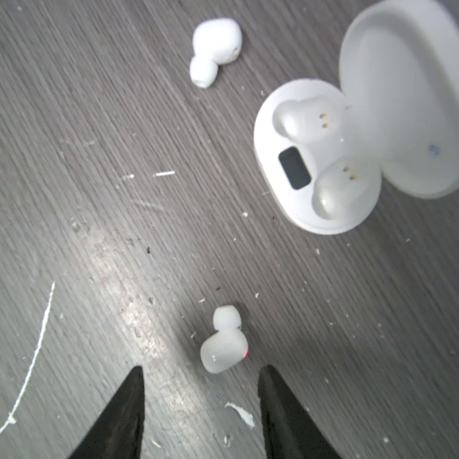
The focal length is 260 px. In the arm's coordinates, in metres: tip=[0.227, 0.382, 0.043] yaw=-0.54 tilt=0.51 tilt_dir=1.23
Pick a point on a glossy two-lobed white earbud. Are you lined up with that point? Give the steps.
Glossy two-lobed white earbud: pixel (223, 345)
Where the gripper would land: (207, 348)
Error right in the picture ≈ 0.007 m
Error up in the picture ≈ 0.002 m
Picture right, in the arm's axes = (cos(yaw), sin(yaw)) = (cos(-0.54), sin(-0.54)) = (0.858, -0.514)
Picture up, in the arm's axes = (-sin(yaw), cos(yaw)) = (0.514, 0.858)
Move = error right × picture right + error up × picture up = 0.007 × (0.858, -0.514) + 0.002 × (0.514, 0.858) = (0.007, -0.002) m
Target = tip + move = (0.227, 0.382) + (0.007, -0.002) = (0.234, 0.380) m
Length of the move = √(0.007² + (-0.002)²) = 0.007 m
Lined up (within 0.02 m)? 0.007 < 0.02, so yes
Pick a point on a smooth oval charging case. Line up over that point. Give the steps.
Smooth oval charging case: pixel (290, 214)
Where the gripper would land: (207, 348)
Error right in the picture ≈ 0.035 m
Error up in the picture ≈ 0.057 m
Picture right, in the arm's axes = (cos(yaw), sin(yaw)) = (cos(-0.54), sin(-0.54)) = (0.858, -0.514)
Picture up, in the arm's axes = (-sin(yaw), cos(yaw)) = (0.514, 0.858)
Move = error right × picture right + error up × picture up = 0.035 × (0.858, -0.514) + 0.057 × (0.514, 0.858) = (0.059, 0.031) m
Target = tip + move = (0.227, 0.382) + (0.059, 0.031) = (0.286, 0.413) m
Length of the move = √(0.059² + 0.031²) = 0.067 m
Lined up before moving (within 0.02 m)? 0.067 ≥ 0.02, so no
